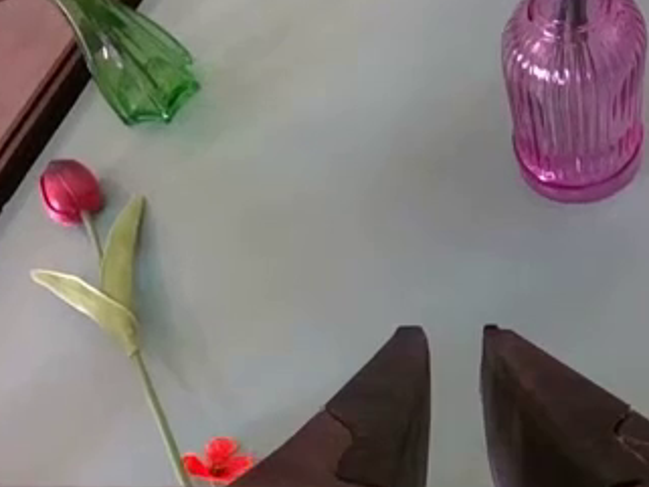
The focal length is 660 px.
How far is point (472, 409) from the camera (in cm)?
30.5
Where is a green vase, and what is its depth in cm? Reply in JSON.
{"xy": [136, 59], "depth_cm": 41.5}
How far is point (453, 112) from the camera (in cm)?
38.0
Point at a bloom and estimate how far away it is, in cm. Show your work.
Location: (69, 184)
Edge pixels: (54, 160), (82, 216)
Size in pixels = √((82 - 54)² + (216 - 160)²) = 63 px
Real size ≈ 3.9 cm
Distance = focal length · real size / size in pixels = 660 · 3.9 / 63 = 40.9 cm
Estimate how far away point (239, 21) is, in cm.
46.2
